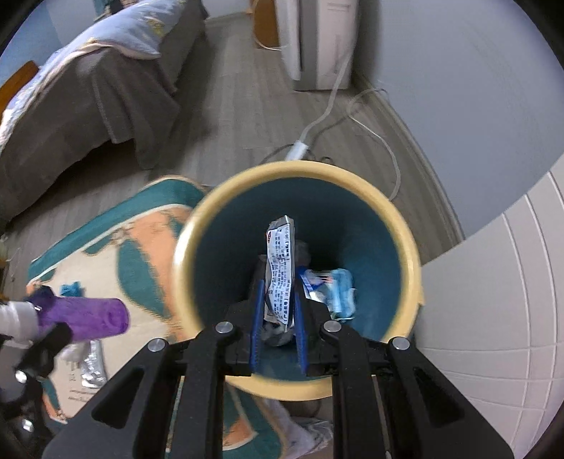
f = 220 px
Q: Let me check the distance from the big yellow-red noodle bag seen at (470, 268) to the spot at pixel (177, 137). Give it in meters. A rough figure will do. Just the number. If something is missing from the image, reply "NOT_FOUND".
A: NOT_FOUND
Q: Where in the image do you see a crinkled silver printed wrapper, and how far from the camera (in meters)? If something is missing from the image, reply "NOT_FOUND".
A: (280, 270), 0.11 metres
